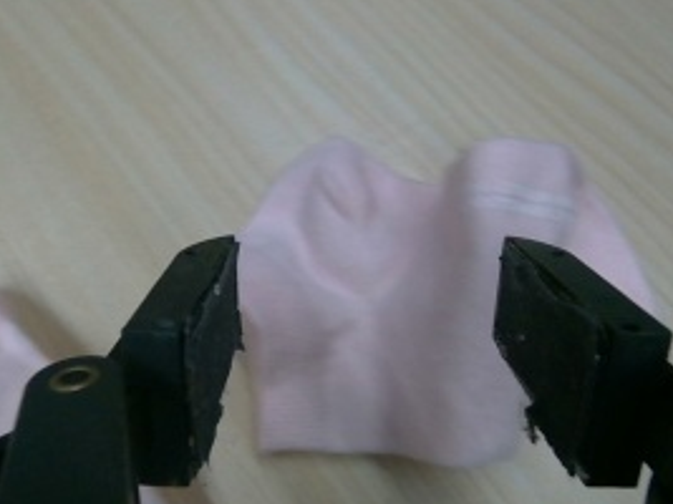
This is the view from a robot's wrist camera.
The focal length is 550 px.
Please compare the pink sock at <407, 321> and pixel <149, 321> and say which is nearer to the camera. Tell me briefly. Pixel <149, 321> is closest.
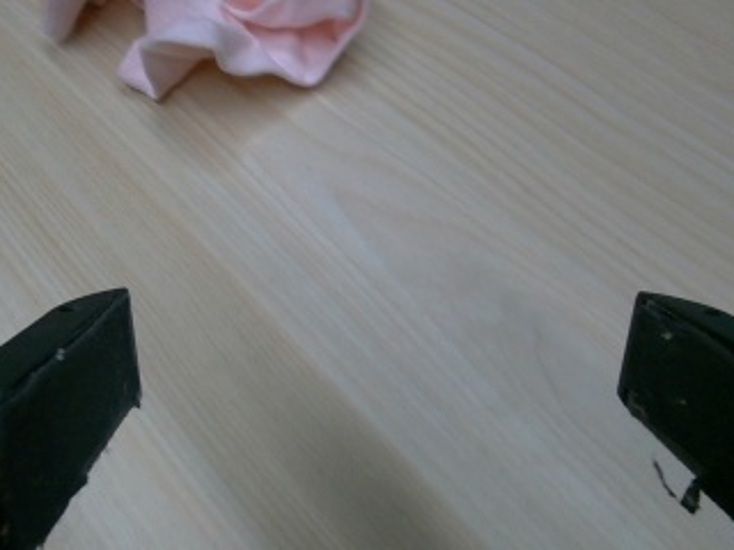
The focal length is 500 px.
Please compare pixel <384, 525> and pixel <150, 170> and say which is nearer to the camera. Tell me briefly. Pixel <384, 525> is closest.
